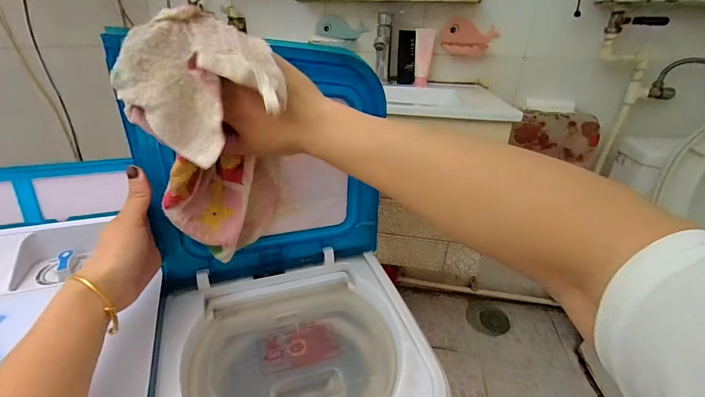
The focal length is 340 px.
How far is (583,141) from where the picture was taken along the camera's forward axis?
2.967 ft

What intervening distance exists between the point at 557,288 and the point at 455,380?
0.976 m

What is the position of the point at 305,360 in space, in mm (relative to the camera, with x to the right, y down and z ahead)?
(-50, 173, 358)

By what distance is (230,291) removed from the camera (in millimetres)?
425

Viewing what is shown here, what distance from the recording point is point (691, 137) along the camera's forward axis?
69.7cm

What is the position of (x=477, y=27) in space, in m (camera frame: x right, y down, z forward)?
(0.352, -0.479, 0.943)

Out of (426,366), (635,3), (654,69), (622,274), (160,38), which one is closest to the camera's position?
(622,274)

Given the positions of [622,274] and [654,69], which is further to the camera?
[654,69]

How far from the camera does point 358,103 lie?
39.2cm

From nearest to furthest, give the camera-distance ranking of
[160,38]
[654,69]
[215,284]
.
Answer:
[160,38] < [215,284] < [654,69]

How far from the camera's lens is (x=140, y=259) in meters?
0.325

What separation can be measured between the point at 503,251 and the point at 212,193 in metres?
0.286

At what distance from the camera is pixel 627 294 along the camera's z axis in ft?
0.506

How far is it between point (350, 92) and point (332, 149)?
123mm

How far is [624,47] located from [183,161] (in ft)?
3.486

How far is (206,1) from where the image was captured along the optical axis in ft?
3.310

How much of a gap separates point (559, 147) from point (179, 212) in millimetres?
966

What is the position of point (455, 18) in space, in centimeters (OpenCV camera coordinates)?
(28.8, -50.2, 93.7)

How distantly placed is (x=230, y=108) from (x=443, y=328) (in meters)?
1.109

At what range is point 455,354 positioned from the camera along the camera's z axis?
1.100 metres

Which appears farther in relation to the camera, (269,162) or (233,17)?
(233,17)

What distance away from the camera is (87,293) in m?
0.268

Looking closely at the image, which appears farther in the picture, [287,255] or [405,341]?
[287,255]
